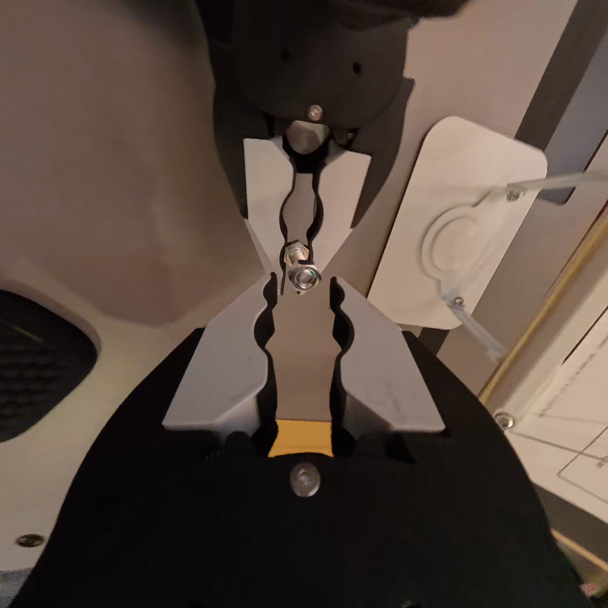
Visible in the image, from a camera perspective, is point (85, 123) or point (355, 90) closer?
point (355, 90)

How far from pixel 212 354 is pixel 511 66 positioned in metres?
0.368

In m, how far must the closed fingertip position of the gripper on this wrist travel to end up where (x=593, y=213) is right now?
0.438

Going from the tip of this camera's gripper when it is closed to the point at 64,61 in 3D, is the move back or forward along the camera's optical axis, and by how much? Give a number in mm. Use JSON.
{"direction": "forward", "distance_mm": 30}

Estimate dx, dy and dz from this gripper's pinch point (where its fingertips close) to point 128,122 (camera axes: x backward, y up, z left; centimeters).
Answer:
(-5.1, 13.1, 14.1)

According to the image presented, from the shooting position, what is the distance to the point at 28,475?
1.082 ft

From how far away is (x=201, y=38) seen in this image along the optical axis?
0.192 meters

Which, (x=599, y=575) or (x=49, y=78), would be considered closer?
(x=49, y=78)

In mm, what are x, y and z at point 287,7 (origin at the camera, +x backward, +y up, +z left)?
(-95, 111, 6)

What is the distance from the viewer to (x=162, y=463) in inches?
2.17

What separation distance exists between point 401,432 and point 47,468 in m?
0.483

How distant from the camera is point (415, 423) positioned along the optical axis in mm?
64

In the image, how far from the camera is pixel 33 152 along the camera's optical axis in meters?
0.200

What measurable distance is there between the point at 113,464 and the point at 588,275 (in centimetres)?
23.0

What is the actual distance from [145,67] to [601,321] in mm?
353

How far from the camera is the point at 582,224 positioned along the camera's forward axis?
340 mm

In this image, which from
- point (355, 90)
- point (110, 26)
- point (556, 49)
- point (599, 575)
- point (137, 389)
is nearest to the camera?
point (137, 389)

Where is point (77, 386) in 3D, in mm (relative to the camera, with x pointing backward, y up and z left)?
(-278, -89, 246)

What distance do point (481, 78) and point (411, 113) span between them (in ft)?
0.240

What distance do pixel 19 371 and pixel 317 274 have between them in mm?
318

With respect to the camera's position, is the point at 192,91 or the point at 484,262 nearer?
the point at 192,91

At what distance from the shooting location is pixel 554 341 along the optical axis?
0.503ft

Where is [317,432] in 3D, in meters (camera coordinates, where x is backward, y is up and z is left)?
(-0.378, -0.190, -0.020)

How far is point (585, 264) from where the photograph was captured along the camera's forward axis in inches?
6.06

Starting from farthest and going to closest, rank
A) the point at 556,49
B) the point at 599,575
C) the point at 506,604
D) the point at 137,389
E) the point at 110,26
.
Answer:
1. the point at 599,575
2. the point at 556,49
3. the point at 110,26
4. the point at 137,389
5. the point at 506,604

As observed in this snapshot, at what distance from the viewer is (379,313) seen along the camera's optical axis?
0.338 ft

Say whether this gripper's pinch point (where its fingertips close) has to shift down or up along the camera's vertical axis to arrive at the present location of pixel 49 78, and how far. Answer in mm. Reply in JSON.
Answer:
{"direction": "up", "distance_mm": 149}
